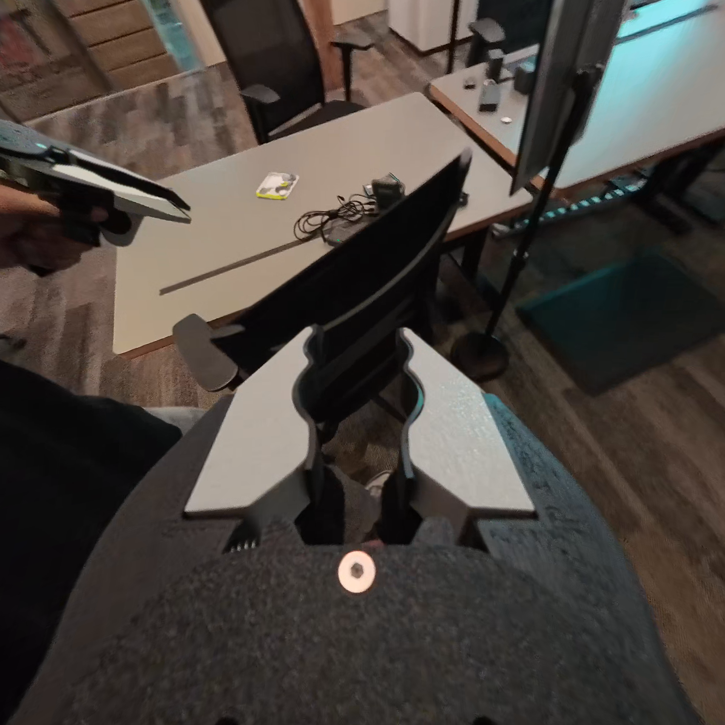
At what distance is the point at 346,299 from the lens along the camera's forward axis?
46.8 cm

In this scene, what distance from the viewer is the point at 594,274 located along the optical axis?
1.482m

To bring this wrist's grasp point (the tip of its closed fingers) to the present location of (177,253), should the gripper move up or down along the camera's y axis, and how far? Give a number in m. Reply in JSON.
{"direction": "up", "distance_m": 0.324}

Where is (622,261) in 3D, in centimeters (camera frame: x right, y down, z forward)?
(128.1, -49.7, 150.2)

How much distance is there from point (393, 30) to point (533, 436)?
448.7 centimetres

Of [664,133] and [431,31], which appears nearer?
[664,133]

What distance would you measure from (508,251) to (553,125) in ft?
3.728

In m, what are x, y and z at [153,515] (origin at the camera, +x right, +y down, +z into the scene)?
(-0.042, 0.031, 0.062)

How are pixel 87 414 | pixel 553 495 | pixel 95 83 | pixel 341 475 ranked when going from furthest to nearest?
pixel 95 83
pixel 341 475
pixel 87 414
pixel 553 495

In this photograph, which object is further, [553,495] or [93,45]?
[93,45]

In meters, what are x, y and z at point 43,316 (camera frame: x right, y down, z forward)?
(-1.936, -0.281, 1.849)

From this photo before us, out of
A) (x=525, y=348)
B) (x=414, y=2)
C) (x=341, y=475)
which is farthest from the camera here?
(x=414, y=2)

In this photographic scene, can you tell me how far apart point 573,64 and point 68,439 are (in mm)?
849

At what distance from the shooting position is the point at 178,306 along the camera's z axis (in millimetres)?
840

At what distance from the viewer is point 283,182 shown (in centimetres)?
103.5

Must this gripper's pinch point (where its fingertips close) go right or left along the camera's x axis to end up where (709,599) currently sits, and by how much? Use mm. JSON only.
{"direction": "right", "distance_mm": 1046}

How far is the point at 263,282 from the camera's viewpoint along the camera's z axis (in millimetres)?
840

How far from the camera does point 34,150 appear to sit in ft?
0.820

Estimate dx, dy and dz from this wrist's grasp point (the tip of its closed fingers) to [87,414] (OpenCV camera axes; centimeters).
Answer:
(-23.0, 5.9, 10.3)

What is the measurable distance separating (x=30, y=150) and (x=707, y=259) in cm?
228.5

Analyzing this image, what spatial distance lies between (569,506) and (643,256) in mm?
2049

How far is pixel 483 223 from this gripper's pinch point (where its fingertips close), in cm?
86.6

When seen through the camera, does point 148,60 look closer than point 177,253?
No

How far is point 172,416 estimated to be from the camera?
0.409m

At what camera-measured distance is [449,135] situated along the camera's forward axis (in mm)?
1043

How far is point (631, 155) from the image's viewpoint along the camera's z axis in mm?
844

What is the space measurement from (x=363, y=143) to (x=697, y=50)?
3.869 ft
